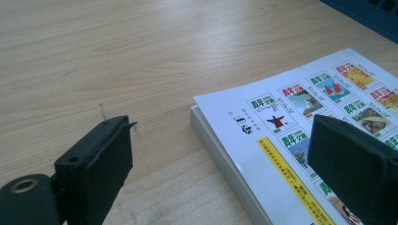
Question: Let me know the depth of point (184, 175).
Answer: around 0.156 meters

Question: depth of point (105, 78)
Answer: around 0.213 meters

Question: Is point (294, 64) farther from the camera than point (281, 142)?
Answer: yes

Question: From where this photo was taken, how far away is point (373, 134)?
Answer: around 0.162 meters

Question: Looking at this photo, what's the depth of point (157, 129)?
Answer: around 0.179 meters

